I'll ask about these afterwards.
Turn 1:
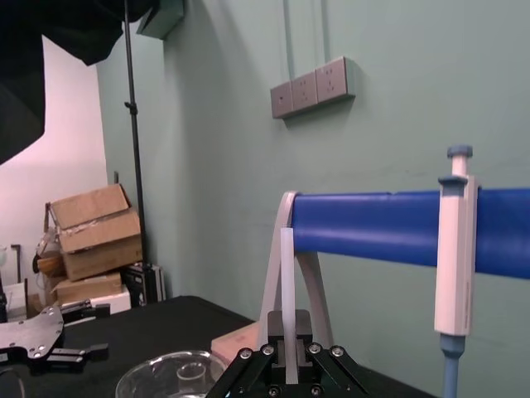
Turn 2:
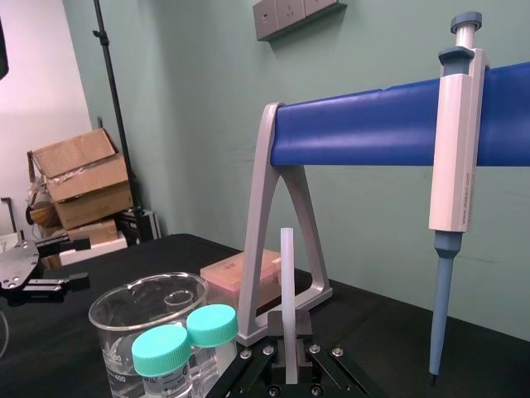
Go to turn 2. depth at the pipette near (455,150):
20.7 centimeters
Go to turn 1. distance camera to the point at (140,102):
184.3 centimeters
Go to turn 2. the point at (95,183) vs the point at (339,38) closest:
the point at (339,38)
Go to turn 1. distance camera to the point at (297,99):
87.3 centimeters
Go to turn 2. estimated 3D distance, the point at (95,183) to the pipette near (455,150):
180.8 centimeters
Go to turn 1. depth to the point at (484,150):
57.9 centimeters
